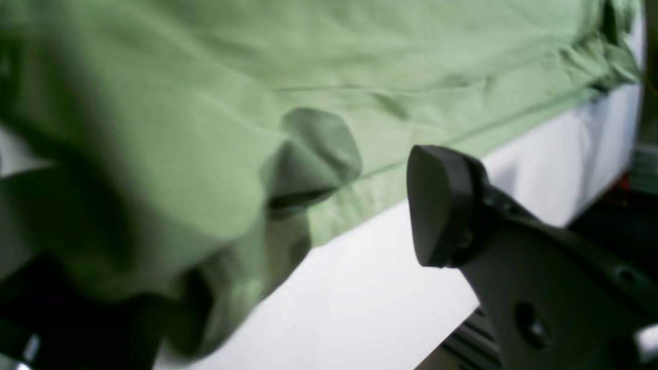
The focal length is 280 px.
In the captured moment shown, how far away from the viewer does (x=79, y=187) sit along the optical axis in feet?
0.296

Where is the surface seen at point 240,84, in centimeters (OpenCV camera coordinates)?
(-3.5, -4.0, 11.3)

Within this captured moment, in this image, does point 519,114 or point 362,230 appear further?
point 519,114

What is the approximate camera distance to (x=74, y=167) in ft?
0.291

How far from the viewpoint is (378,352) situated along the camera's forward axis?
0.214 m

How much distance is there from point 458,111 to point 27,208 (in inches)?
9.24

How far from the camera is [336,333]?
0.184m

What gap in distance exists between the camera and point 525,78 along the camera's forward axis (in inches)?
10.07

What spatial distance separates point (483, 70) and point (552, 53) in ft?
0.424

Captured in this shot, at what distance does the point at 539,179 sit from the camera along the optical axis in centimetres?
32.4

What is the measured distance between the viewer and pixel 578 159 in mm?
387

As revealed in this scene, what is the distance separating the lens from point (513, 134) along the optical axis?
0.871 ft

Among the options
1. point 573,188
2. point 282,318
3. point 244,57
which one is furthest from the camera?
point 573,188

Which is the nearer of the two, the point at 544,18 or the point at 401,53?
the point at 401,53

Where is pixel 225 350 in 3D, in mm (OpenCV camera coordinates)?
(-52, 84, 143)

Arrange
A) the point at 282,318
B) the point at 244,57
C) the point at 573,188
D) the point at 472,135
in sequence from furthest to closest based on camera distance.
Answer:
the point at 573,188 > the point at 472,135 > the point at 282,318 > the point at 244,57

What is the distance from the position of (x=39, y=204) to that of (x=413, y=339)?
25.5cm

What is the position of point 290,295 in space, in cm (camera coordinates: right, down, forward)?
(-2.1, 6.1, 15.7)

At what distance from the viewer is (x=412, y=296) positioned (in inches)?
8.90

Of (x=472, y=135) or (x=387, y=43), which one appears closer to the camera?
(x=387, y=43)

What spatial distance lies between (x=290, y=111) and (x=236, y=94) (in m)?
0.024

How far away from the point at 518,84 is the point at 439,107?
0.370 feet

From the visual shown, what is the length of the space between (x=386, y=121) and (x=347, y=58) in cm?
4.2
